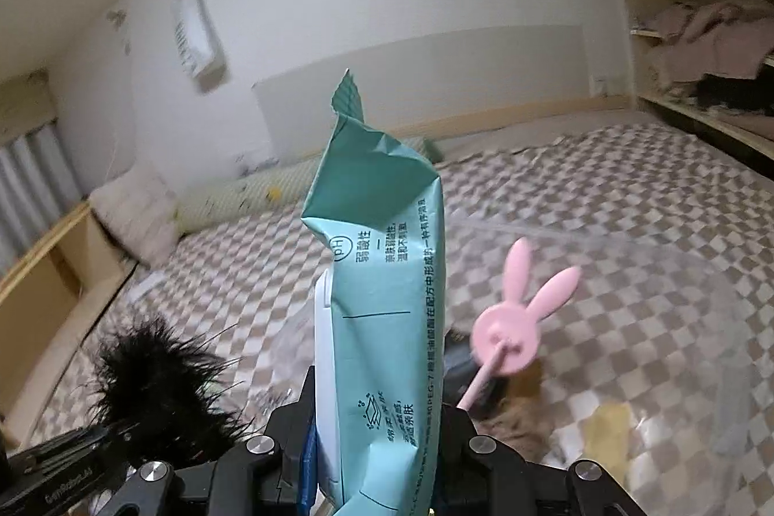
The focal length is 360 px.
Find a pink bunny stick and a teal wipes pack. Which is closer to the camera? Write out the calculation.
Pink bunny stick: pixel (518, 323), depth ~ 33.1 cm
Teal wipes pack: pixel (385, 305), depth ~ 7.4 cm
Compare the depths: 7.4 < 33.1
Answer: teal wipes pack
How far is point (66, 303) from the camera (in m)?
0.92
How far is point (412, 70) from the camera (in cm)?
97.5
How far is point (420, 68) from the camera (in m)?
0.97
